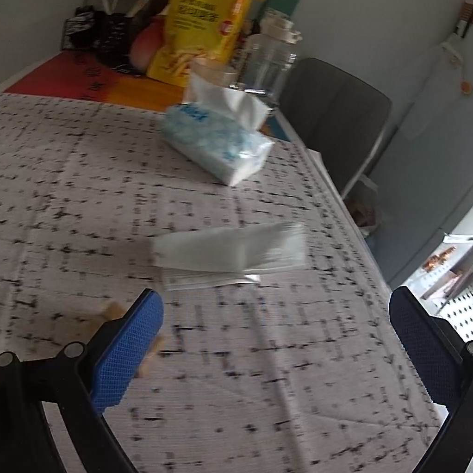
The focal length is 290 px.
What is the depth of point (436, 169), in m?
1.054
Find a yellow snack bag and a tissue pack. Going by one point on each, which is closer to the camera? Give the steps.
Yellow snack bag: at (209, 5), depth ≈ 50.7 cm
Tissue pack: at (232, 151), depth ≈ 36.0 cm
Depths: 36.0 < 50.7
Answer: tissue pack
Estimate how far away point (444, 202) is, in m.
1.019
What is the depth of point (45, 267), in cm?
18.2
